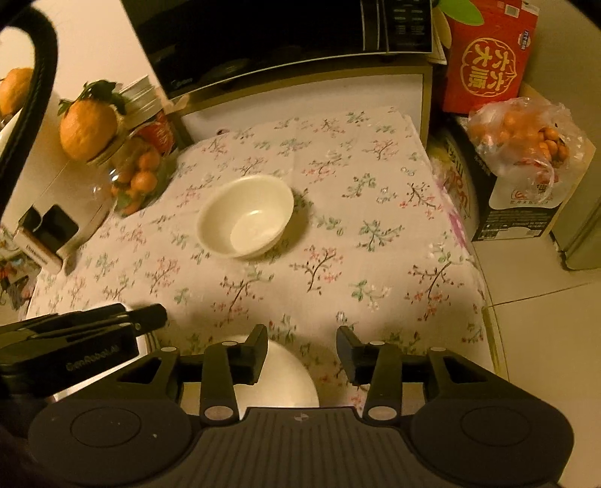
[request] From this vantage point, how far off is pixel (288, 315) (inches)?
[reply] 10.3 in
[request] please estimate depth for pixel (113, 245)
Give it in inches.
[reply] 14.4 in
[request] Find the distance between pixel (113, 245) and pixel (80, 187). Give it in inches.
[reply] 5.2 in
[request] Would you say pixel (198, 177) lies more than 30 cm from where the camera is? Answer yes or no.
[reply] yes
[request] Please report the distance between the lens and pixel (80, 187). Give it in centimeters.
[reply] 35.3 cm
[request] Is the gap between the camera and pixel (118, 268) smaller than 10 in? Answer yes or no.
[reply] no
